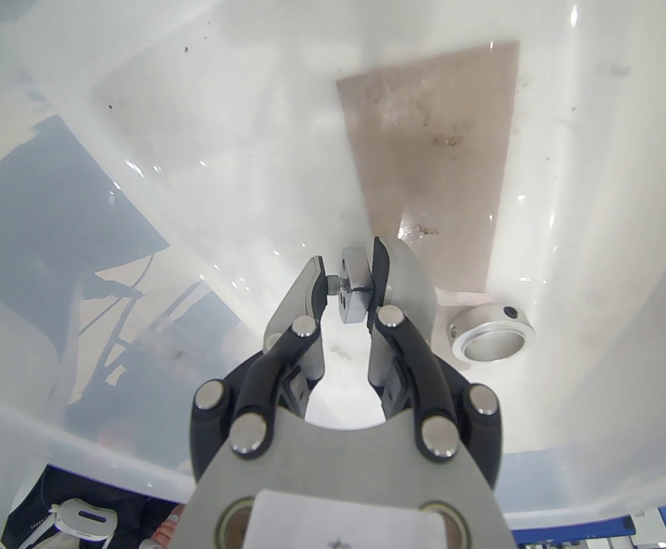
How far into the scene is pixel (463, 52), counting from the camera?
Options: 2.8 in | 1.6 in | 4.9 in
2.8 in
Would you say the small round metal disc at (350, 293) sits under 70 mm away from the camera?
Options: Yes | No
No
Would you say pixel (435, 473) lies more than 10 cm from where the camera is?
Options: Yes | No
No
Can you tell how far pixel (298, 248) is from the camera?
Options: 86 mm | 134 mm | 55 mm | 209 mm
134 mm
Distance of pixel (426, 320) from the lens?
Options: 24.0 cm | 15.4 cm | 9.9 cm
9.9 cm
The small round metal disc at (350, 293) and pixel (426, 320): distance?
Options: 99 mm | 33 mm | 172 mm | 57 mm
33 mm
